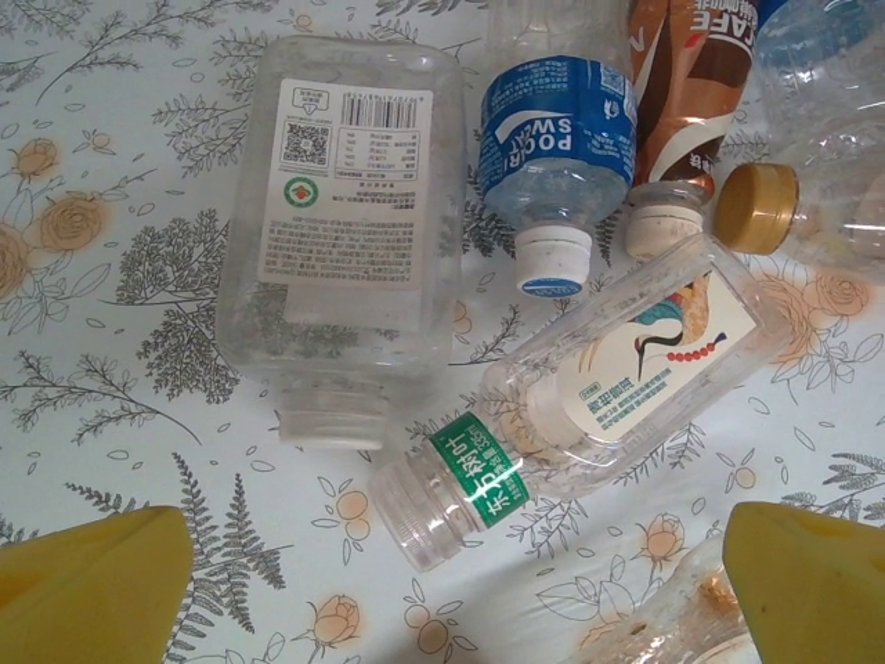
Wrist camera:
Interpolating halfway from the white cap at x=551, y=252 toward the white-labelled bottle at x=342, y=263, is the new point to the left or right of where you started?
Answer: Left.
If the camera photo were rotated 360 degrees, which side of the blue-labelled bottle at x=557, y=152 would the white-labelled bottle at x=342, y=263 appear on: right or left?
Answer: Left.
